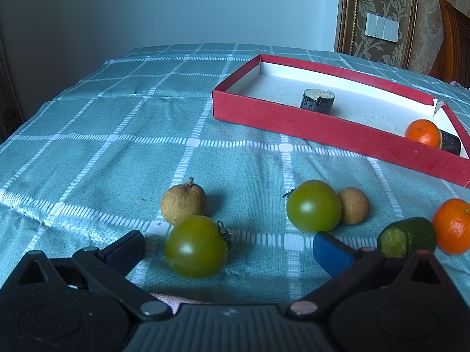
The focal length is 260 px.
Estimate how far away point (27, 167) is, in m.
0.213
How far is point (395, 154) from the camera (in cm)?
21.1
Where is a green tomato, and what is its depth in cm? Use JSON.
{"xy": [195, 250], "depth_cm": 12.1}
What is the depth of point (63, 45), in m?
0.676
